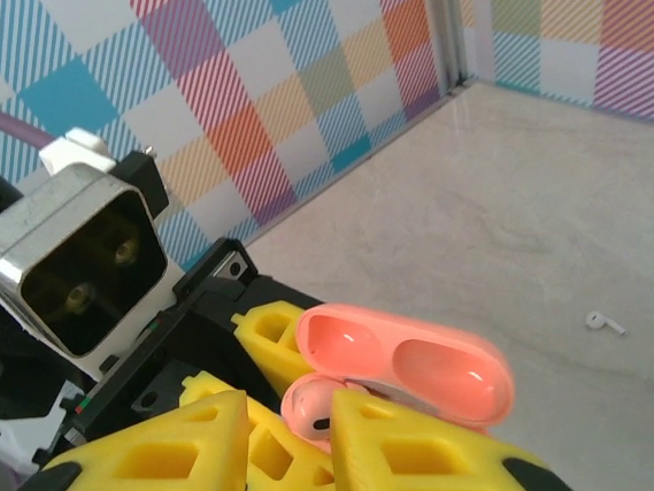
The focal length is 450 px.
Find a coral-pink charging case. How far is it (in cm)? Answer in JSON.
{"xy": [436, 368], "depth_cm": 11.3}
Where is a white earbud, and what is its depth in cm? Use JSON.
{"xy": [597, 319], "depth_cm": 43.1}
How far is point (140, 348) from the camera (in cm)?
15.5
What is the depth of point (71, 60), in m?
0.55
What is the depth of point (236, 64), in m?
0.65
